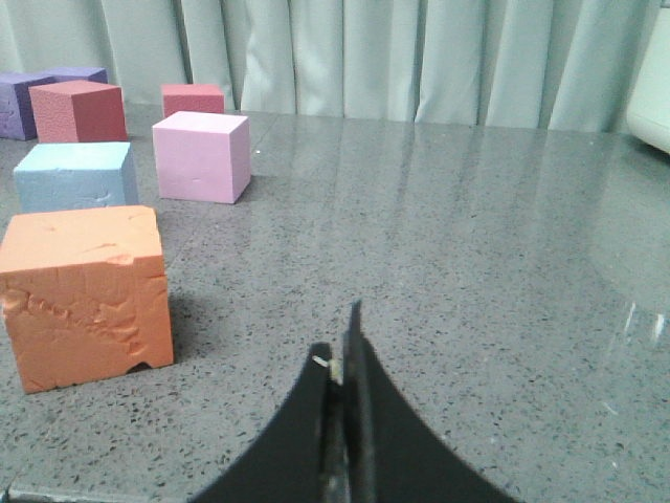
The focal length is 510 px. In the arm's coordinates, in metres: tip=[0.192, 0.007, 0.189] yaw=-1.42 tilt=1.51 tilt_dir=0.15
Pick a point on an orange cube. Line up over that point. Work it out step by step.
Orange cube: at (85, 293)
Spot straight below the gripper: below the image
Error right in the image ≈ -0.106 m
Error up in the image ≈ 0.093 m
Image right, in the arm's axes = (cos(yaw), sin(yaw)) = (cos(-1.42), sin(-1.42)) = (0.150, -0.989)
Image up, in the arm's axes = (-sin(yaw), cos(yaw)) = (0.989, 0.150)
Move = error right · image right + error up · image up = -0.106 · (0.150, -0.989) + 0.093 · (0.989, 0.150) = (0.076, 0.119) m
New position = tip + move = (0.192, 0.007) + (0.076, 0.119) = (0.268, 0.126) m
Length of the move = √(0.076² + 0.119²) = 0.141 m
Lined up to begin with (within 0.02 m)? 0.141 ≥ 0.02, so no
